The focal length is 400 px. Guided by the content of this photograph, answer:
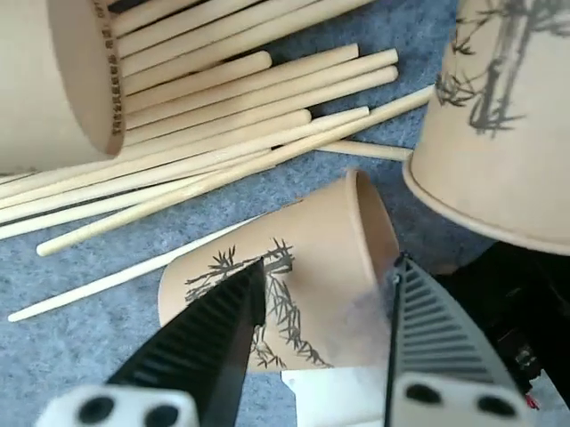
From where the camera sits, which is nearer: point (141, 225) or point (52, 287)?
point (141, 225)

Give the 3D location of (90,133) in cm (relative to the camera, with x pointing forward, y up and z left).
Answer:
(9.8, 1.9, 4.8)

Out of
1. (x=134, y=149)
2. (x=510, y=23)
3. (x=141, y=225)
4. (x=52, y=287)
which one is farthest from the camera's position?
(x=52, y=287)

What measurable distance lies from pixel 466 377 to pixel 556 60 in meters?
0.07

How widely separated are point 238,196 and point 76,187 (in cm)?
6.7

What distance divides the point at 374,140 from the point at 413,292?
7.4cm

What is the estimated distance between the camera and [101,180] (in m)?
0.17

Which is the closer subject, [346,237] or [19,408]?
[346,237]

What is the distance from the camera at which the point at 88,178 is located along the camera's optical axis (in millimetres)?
166

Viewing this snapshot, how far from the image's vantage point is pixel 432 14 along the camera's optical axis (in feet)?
0.44

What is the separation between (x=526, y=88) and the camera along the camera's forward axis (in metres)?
0.10

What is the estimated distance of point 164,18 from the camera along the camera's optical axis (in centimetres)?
13.7

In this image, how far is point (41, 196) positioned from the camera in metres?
0.17

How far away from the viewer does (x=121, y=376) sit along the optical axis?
0.278ft

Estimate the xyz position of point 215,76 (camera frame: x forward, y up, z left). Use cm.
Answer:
(14.5, 4.9, 2.5)

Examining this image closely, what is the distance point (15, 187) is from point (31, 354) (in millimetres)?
119

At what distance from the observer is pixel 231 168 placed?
0.16 meters

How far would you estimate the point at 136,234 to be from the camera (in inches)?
7.37

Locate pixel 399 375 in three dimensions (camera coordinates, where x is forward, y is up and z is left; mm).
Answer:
(84, -34, -24)

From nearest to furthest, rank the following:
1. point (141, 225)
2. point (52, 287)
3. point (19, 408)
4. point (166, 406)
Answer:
point (166, 406)
point (141, 225)
point (52, 287)
point (19, 408)

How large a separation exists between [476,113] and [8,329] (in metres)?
0.25

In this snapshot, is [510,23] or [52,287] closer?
[510,23]
